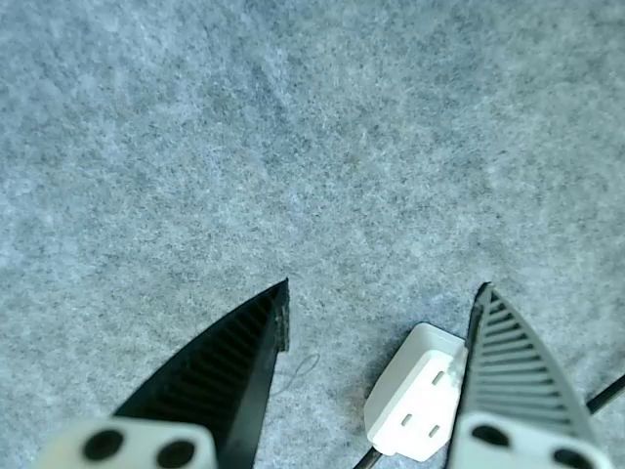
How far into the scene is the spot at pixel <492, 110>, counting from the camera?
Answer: Roughly 5.3 inches.
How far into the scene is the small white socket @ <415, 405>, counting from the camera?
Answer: Roughly 6.4 inches.
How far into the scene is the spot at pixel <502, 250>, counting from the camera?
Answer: Roughly 6.1 inches.
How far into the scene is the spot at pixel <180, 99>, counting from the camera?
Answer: Roughly 5.2 inches.
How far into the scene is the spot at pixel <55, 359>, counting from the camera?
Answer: Roughly 6.8 inches.
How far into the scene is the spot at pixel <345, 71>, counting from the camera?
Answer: Roughly 5.1 inches.
